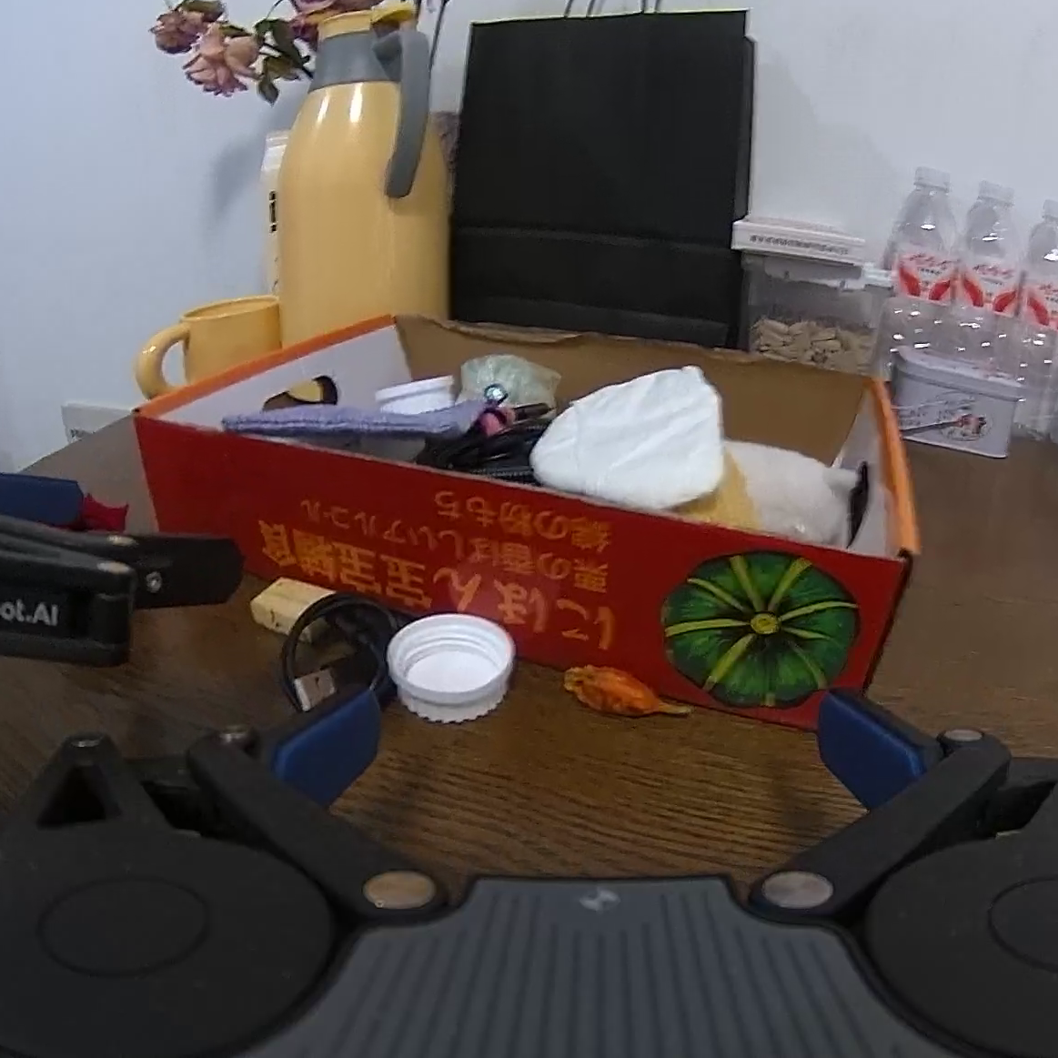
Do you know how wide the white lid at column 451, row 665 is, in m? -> 0.040 metres
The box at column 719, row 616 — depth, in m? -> 0.200 metres
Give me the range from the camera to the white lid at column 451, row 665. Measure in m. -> 0.210 metres
